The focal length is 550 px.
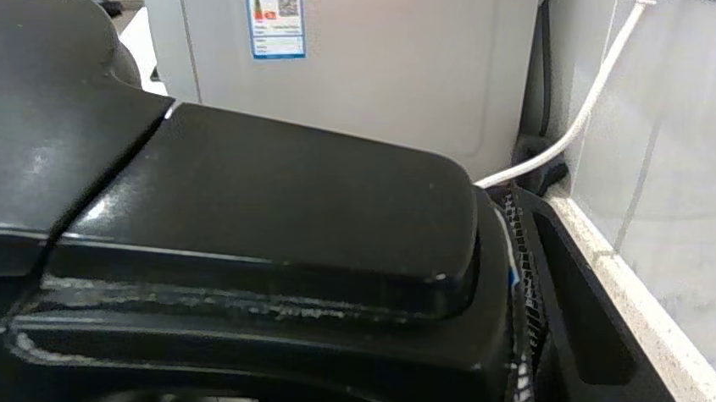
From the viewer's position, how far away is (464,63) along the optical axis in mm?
512

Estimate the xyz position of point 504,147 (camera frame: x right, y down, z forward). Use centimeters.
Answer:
(15.6, -5.6, 57.0)

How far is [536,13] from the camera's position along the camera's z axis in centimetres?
49.7

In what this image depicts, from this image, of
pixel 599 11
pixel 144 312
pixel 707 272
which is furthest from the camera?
pixel 599 11

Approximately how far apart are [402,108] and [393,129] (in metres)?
0.023

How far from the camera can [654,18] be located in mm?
399

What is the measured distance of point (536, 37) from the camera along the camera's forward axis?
1.740 ft

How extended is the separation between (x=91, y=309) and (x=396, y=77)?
477mm

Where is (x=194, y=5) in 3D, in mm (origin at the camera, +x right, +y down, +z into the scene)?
(-128, -155, 455)

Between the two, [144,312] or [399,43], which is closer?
[144,312]

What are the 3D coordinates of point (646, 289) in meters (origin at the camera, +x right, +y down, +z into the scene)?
(0.234, 0.072, 0.421)

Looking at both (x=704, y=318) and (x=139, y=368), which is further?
(x=704, y=318)

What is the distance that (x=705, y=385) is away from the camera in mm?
341

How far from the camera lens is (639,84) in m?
0.420

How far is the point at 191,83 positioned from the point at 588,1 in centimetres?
35.7

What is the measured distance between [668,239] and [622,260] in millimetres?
63

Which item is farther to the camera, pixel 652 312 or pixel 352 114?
pixel 352 114

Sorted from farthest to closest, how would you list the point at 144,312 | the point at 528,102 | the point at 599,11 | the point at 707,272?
the point at 528,102 → the point at 599,11 → the point at 707,272 → the point at 144,312

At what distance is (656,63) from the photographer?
1.310 feet

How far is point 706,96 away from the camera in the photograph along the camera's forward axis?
35.3cm

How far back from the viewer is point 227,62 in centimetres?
48.3

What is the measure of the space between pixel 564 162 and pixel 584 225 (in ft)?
0.242
